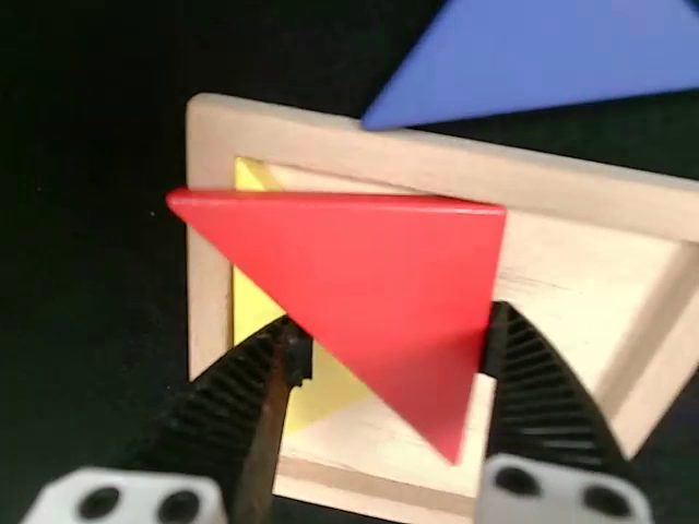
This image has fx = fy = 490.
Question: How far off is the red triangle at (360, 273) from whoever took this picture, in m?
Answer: 0.116 meters

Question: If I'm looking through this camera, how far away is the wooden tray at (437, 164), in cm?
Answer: 10.0 centimeters

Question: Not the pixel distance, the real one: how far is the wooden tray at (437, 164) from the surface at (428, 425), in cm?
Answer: 7.8 centimeters

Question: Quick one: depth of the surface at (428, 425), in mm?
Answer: 141 millimeters

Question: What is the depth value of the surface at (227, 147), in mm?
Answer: 103 millimeters

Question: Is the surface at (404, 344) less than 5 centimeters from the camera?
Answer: no

